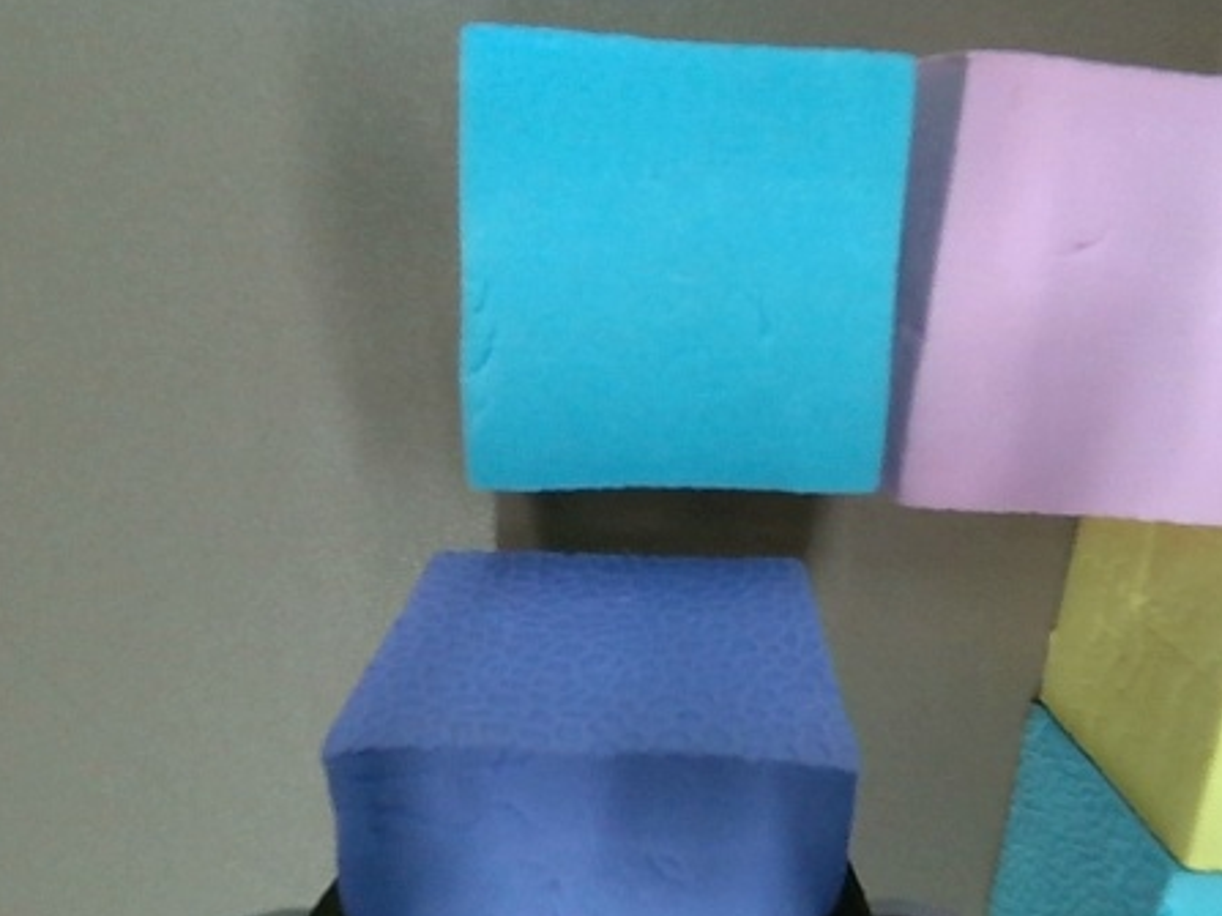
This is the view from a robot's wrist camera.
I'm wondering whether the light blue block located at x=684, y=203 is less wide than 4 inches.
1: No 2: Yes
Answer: 2: Yes
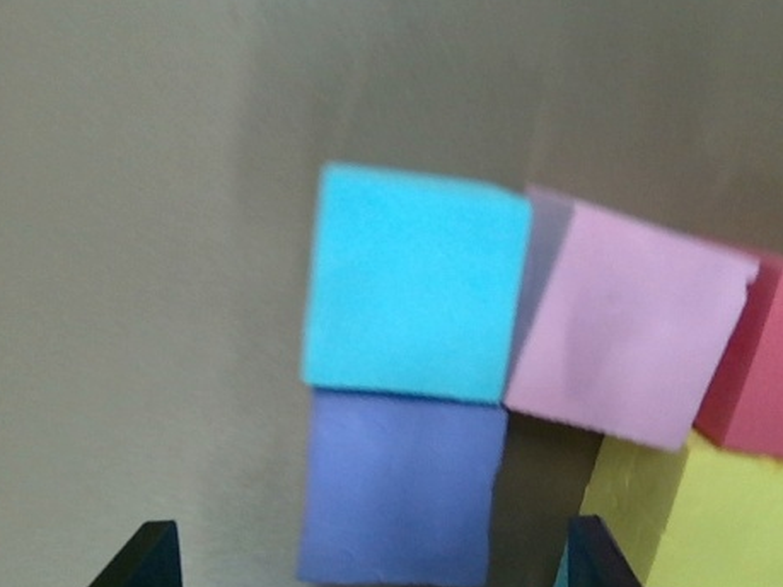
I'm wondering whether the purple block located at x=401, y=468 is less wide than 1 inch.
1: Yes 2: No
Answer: 2: No
